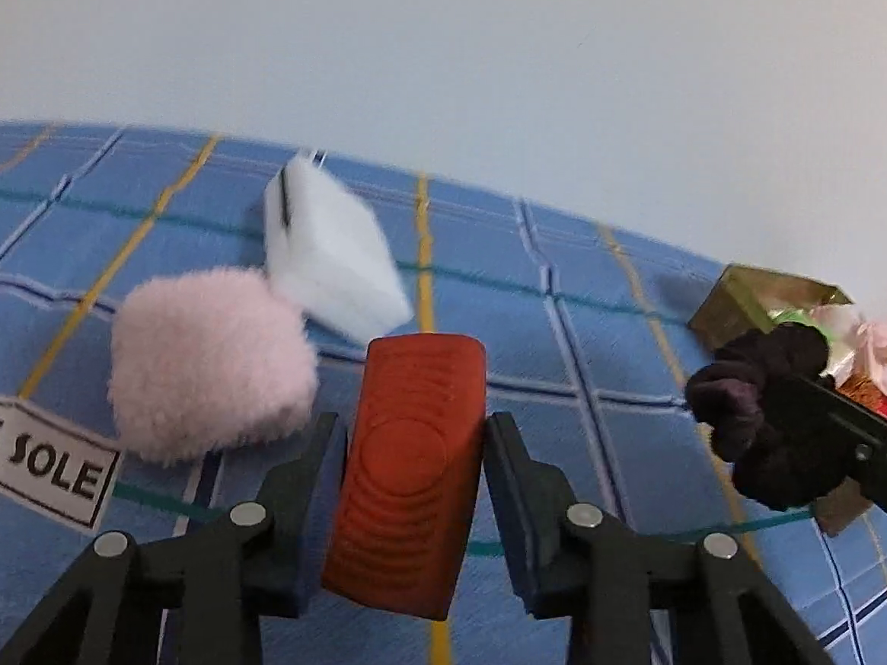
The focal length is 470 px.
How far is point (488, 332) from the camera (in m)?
0.232
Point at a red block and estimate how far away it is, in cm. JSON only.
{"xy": [408, 493], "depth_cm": 10.0}
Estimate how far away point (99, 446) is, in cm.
13.0
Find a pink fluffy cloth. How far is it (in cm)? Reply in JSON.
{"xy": [214, 362], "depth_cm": 13.9}
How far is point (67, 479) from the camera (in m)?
0.116
